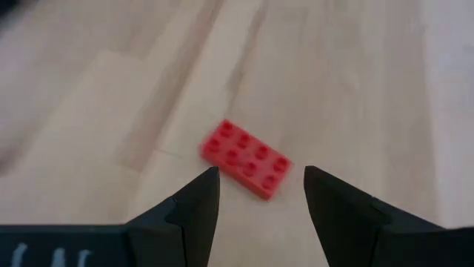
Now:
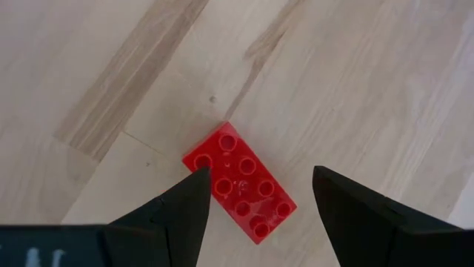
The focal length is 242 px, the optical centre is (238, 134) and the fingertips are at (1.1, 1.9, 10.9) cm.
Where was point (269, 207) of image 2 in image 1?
[270, 166]
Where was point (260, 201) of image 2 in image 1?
[262, 163]
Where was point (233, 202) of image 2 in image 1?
[242, 168]
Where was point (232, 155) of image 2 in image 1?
[234, 136]
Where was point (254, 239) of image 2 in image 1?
[266, 193]
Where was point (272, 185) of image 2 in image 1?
[269, 150]
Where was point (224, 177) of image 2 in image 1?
[232, 152]
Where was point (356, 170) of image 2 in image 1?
[329, 130]
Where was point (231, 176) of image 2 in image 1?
[236, 150]
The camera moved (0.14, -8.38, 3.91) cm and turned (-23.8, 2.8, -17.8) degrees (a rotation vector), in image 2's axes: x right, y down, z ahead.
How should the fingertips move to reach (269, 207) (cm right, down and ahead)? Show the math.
Match in image 1: (270, 166)
Lens distortion: small
Corrected for the turn = (270, 166) rotated by (23.8, -2.8, 17.8) degrees = (263, 72)
Shift in y = 72 - 207 = -135 px
Pixels from centre = 72 - 134 = -62 px
Depth = (focal length × move down - pixels from centre × move ahead) / shift = (242 × (-8.38) - (-62) × 3.91) / (-135) = (-2027.96 - (-242.42)) / (-135) = -1785.54 / (-135) = 13.2 cm
Right of the camera = (x - centre x) × depth / focal length = (269 - 238) × 13.2 / 242 = 1.7 cm
Down from the camera = (y - centre y) × depth / focal length = (207 - 134) × 13.2 / 242 = 4.0 cm
From the fingertips = (right, down, depth) - fingertips = (1.7, 4.0, 13.2) - (1.1, 1.9, 10.9) = (0.6, 2.1, 2.3) cm
If I closed now, would that point be between the fingertips? no
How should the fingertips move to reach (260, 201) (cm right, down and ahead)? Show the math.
Match in image 1: (262, 163)
Lens distortion: small
Corrected for the turn = (262, 163) rotated by (23.8, -2.8, 17.8) degrees = (256, 66)
Shift in y = 66 - 201 = -135 px
Pixels from centre = 66 - 134 = -68 px
Depth = (focal length × move down - pixels from centre × move ahead) / shift = (242 × (-8.38) - (-68) × 3.91) / (-135) = (-2027.96 - (-265.88)) / (-135) = -1762.08 / (-135) = 13.1 cm
Right of the camera = (x - centre x) × depth / focal length = (260 - 238) × 13.1 / 242 = 1.2 cm
Down from the camera = (y - centre y) × depth / focal length = (201 - 134) × 13.1 / 242 = 3.6 cm
From the fingertips = (right, down, depth) - fingertips = (1.2, 3.6, 13.1) - (1.1, 1.9, 10.9) = (0.1, 1.7, 2.2) cm
If I closed now, would that point be between the fingertips? no
